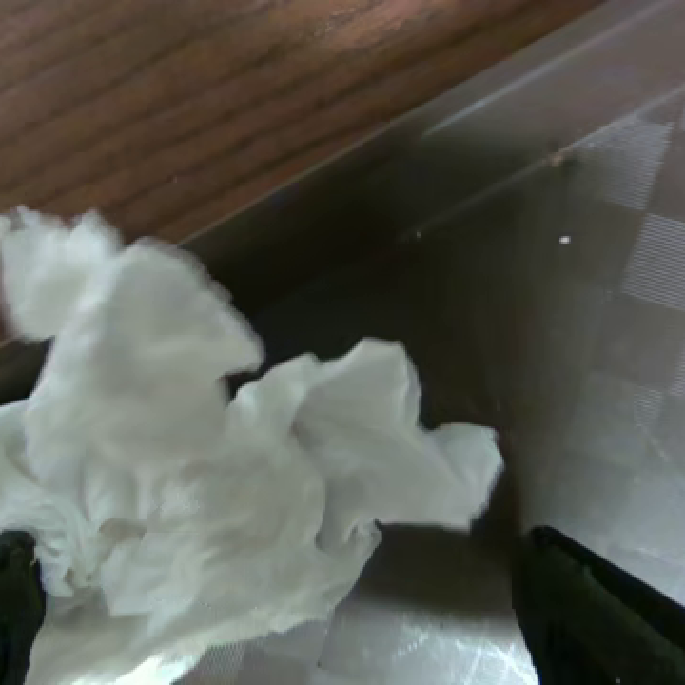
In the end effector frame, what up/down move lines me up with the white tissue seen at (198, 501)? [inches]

Aligning the fingers with the white tissue seen at (198, 501), as seen in the wrist camera, takes a vertical move of 0.5 in up.

